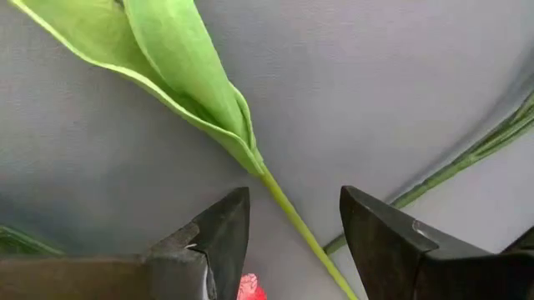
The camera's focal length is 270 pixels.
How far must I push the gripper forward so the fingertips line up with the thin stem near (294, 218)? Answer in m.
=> 0.007 metres
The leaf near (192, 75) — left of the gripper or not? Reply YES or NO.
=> YES
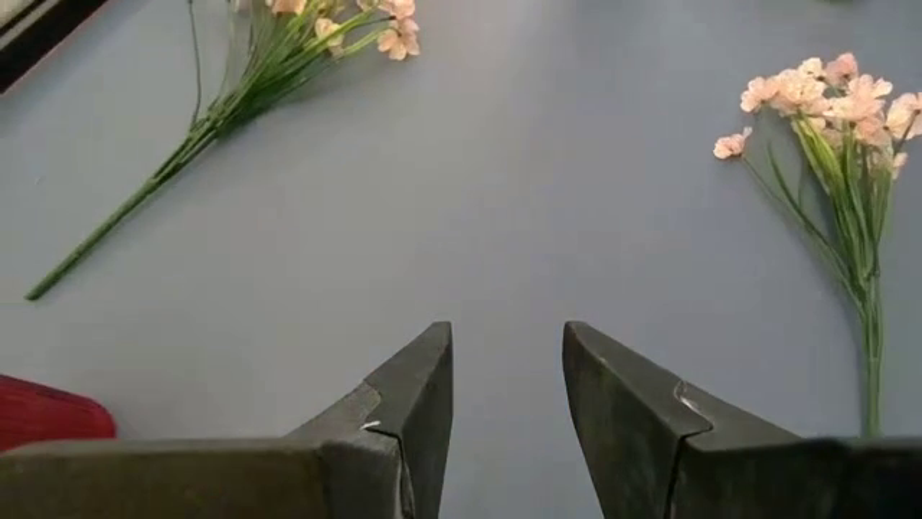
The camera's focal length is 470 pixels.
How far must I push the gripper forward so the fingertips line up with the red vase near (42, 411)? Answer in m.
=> 0.049 metres
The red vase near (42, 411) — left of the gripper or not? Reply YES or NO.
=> YES
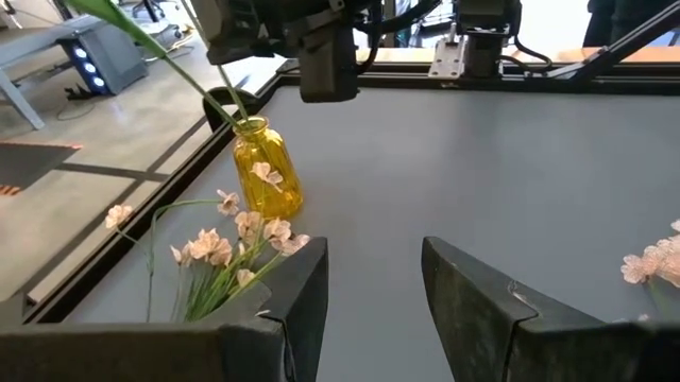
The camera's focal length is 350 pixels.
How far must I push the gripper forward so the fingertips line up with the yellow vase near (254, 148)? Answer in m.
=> 0.245 metres
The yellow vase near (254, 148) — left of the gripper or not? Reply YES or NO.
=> YES
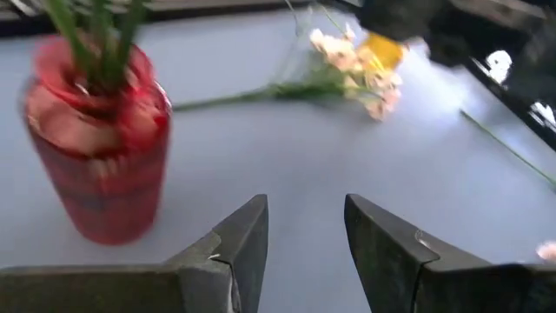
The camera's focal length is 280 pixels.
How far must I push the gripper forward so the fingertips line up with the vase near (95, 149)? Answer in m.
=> 0.007 metres
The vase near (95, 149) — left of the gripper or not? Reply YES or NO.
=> YES
